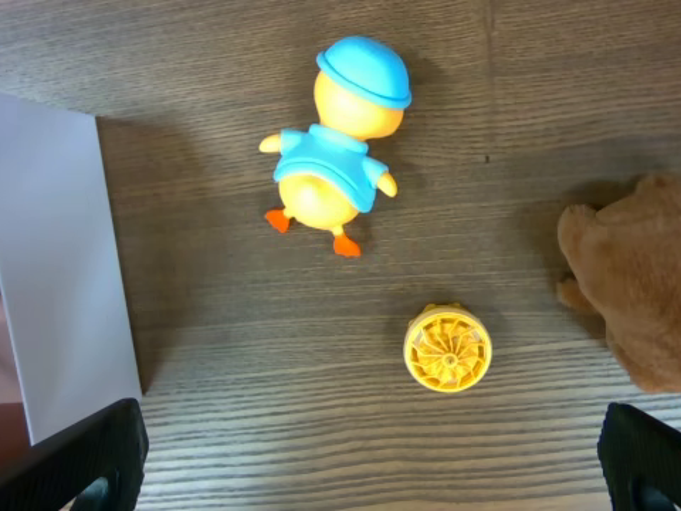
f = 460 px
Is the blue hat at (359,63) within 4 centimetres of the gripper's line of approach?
no

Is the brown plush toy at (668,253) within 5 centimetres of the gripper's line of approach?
no

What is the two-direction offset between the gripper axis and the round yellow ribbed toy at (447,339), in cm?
You'd move 4.1 centimetres to the right and 8.5 centimetres down.

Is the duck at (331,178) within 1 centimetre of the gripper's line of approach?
no

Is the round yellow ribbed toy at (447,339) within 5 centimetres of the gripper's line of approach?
no

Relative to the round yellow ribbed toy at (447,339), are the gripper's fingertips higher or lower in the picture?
In the picture, the gripper's fingertips appear lower than the round yellow ribbed toy at (447,339).

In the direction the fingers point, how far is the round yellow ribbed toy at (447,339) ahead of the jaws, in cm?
Close to 15.1 centimetres.

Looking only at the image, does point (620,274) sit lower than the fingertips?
No.

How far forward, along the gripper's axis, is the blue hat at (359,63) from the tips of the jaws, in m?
Looks like 0.178 metres.

